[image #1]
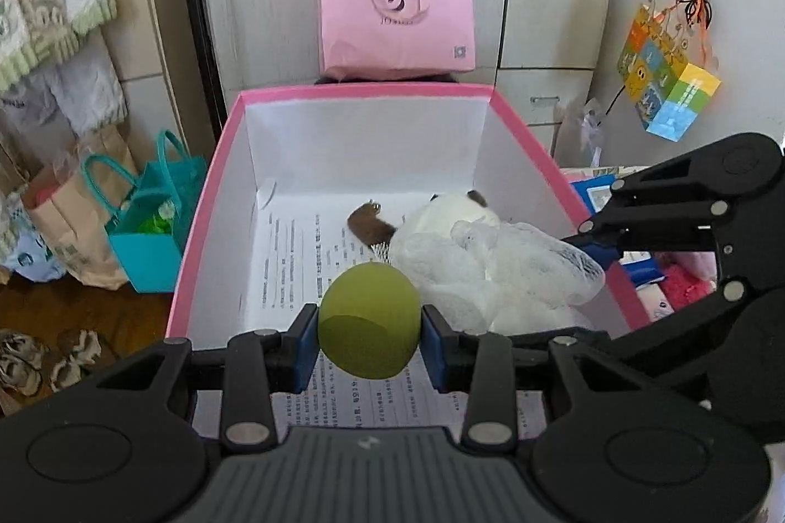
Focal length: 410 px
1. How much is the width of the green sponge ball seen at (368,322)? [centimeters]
Around 3.3 centimetres
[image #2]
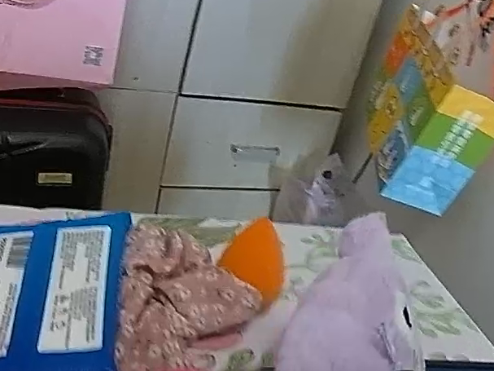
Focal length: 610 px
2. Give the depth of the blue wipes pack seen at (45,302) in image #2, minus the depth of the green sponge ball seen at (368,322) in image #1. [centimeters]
13.7 centimetres
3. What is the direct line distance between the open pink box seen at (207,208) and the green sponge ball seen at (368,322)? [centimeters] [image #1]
Around 12.6 centimetres
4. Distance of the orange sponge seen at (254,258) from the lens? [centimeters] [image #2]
Around 33.4 centimetres
